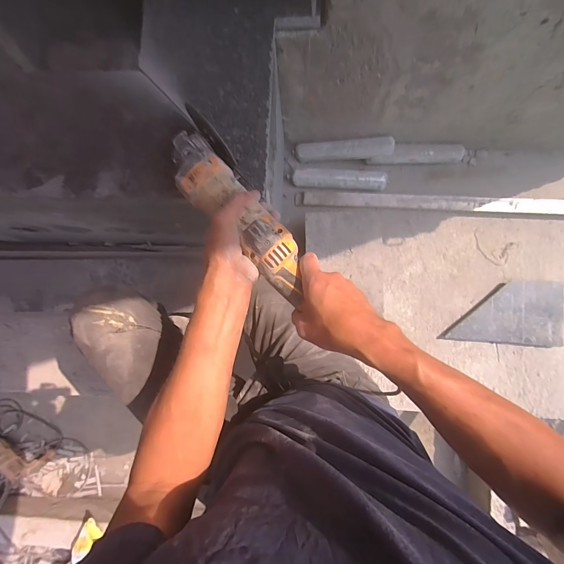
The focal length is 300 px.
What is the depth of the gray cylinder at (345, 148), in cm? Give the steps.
Edge pixels: (295, 155), (395, 145)
True size: about 27.3 cm
Apparent size = sqrt((395 - 295)^2 + (155 - 145)^2) = 100 px
Distance = focal length * true size / apparent size = 300 * 27.3 / 100 = 81.9 cm
